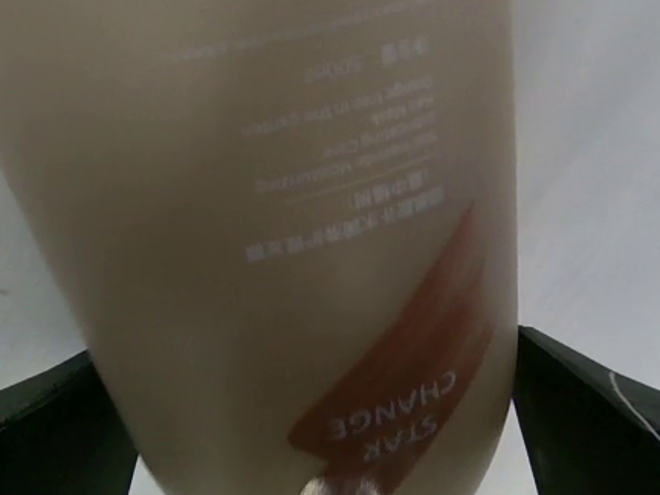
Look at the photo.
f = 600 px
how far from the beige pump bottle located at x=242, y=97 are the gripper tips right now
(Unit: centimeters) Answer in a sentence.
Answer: The gap between the jaw tips and the beige pump bottle located at x=242, y=97 is about 8.9 centimeters.
